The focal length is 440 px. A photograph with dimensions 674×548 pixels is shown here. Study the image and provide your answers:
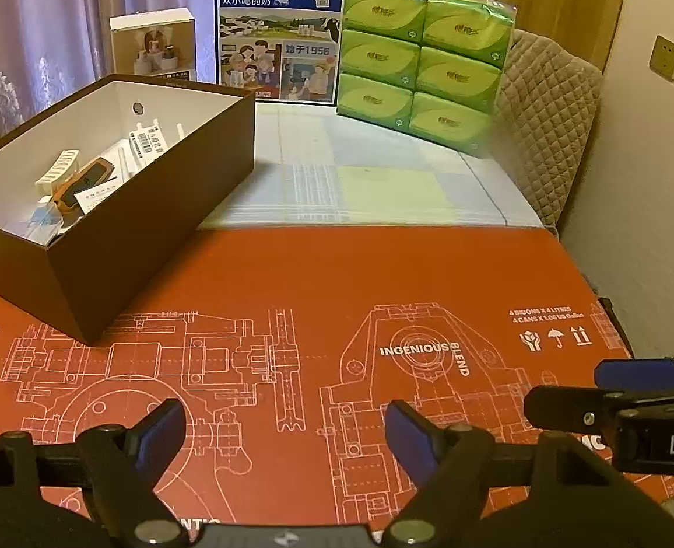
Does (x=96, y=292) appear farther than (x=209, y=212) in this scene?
No

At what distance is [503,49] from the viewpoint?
55.5cm

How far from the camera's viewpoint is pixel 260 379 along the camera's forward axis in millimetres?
347

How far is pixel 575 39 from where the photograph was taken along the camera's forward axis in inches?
32.10

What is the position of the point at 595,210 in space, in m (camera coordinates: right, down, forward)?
(0.684, -0.173, 0.990)

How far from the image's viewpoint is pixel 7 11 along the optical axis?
1058 millimetres

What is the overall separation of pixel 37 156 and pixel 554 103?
3.302ft

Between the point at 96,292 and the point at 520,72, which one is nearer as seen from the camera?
the point at 96,292

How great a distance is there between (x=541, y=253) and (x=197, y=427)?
1.518 ft

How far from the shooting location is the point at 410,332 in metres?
0.405

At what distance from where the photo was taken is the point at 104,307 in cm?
34.7

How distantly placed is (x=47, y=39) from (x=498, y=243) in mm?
1701

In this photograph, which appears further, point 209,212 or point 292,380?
point 209,212

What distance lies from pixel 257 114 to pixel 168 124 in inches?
7.58

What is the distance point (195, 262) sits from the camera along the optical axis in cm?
44.0

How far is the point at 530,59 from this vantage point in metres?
0.794

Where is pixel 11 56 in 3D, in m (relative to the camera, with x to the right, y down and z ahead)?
(-1.243, -0.899, 1.194)

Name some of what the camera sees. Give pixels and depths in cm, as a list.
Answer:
- red printed mat [297,293]: 42.5 cm
- small white box [154,44]: 56.2 cm
- quilted chair [547,122]: 88.7 cm
- blue milk carton box [279,30]: 65.9 cm
- brown open box [157,205]: 38.4 cm
